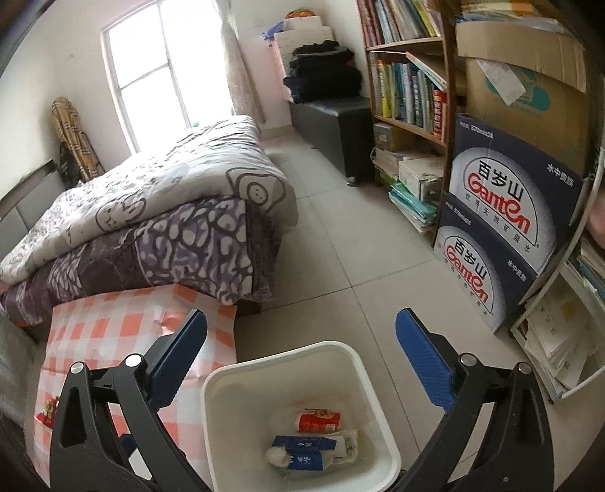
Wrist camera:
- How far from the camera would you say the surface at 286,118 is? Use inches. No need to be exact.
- roughly 82 in
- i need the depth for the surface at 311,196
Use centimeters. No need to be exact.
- roughly 111 cm
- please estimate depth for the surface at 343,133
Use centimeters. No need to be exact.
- roughly 90 cm
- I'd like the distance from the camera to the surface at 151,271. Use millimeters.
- roughly 444 mm
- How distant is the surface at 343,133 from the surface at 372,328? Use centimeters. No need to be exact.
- roughly 77 cm
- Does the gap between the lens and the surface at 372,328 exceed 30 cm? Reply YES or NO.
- YES
